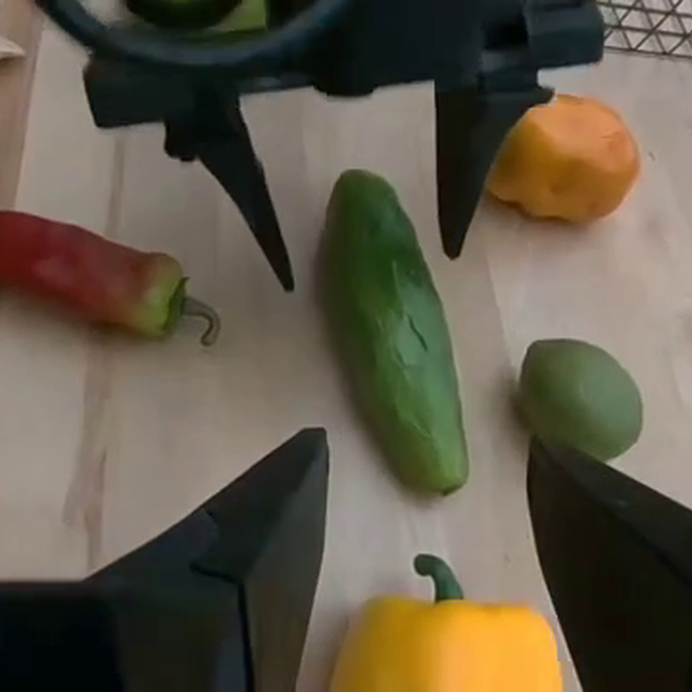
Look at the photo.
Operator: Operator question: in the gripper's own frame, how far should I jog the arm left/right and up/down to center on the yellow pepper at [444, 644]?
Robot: 0.9 cm right, 9.0 cm down.
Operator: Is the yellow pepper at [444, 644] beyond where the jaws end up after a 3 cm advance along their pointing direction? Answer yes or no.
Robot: Yes.
